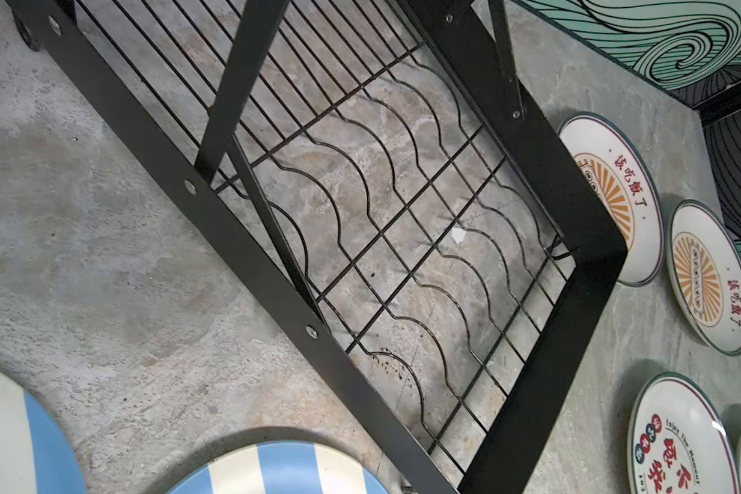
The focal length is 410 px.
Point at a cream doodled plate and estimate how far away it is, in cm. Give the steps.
Position in the image: (604, 155)
Edge pixels: (587, 113), (654, 276)
Apparent span = √((654 - 587)² + (276 - 113)²) = 176 px
Real span ≈ 19.8 cm
Distance = focal length × real span / apparent span = 410 × 19.8 / 176 = 46.1 cm
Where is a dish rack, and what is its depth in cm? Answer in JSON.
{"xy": [291, 65], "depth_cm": 31.1}
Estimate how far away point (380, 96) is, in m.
0.35
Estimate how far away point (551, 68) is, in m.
0.50
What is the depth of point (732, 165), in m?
0.69
